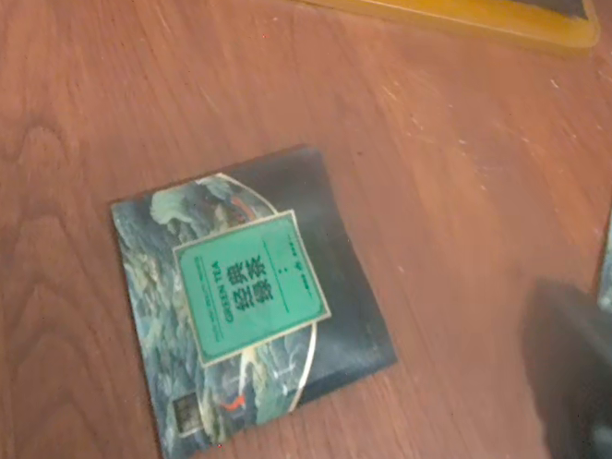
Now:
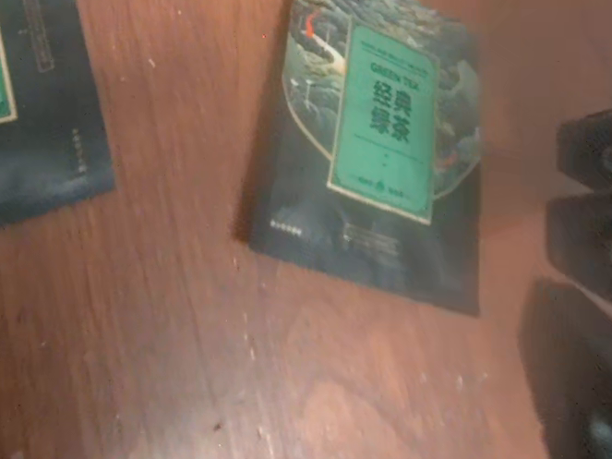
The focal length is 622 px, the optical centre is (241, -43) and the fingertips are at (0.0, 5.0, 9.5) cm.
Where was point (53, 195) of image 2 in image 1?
[361, 367]
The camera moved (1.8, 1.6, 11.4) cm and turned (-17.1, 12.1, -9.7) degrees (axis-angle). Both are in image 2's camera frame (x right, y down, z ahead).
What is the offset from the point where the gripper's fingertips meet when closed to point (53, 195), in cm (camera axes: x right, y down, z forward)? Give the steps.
Match in image 1: (361, 367)
Lens distortion: small
With the camera's turn undone = (361, 367) rotated by (17.1, -12.1, 9.7) degrees = (175, 139)
Shift in x = 175 − 53 = 122 px
Pixels from centre = 175 − 241 = -66 px
Depth = (focal length × move right − pixels from centre × move ahead) / shift = (622 × 1.8 − (-66) × 11.4) / 122 = (1119.6 − (-752.4)) / 122 = 1872 / 122 = 15.3 cm
Right of the camera ≈ -4.6 cm
Down from the camera ≈ 5.5 cm
From the fingertips = (right, down, depth) − fingertips = (-4.6, 5.5, 15.3) − (0.0, 5.0, 9.5) = (-4.6, 0.5, 5.8) cm
Between the fingers? no
